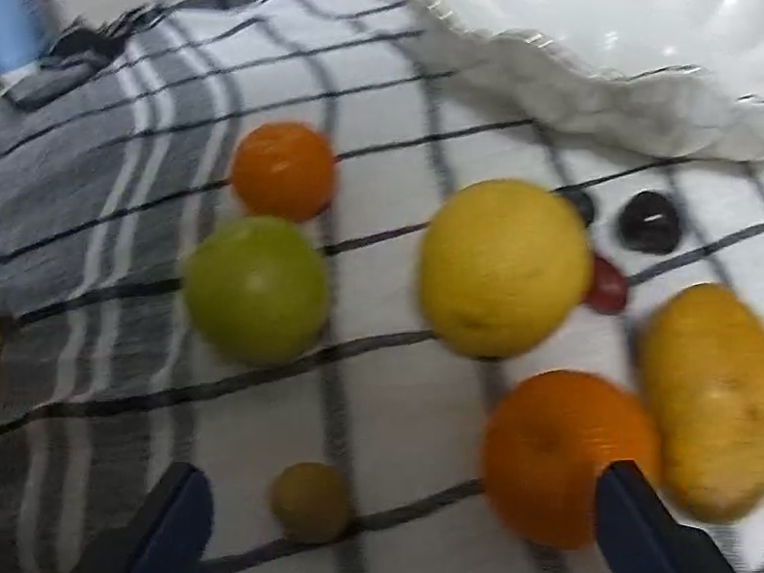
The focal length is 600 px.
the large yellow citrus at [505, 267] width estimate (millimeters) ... 54
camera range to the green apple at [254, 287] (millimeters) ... 179
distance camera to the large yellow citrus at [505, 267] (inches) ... 6.6
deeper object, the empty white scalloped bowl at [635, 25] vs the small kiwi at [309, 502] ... empty white scalloped bowl
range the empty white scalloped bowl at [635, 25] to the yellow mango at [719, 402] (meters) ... 0.313
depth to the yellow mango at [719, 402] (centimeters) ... 15.0
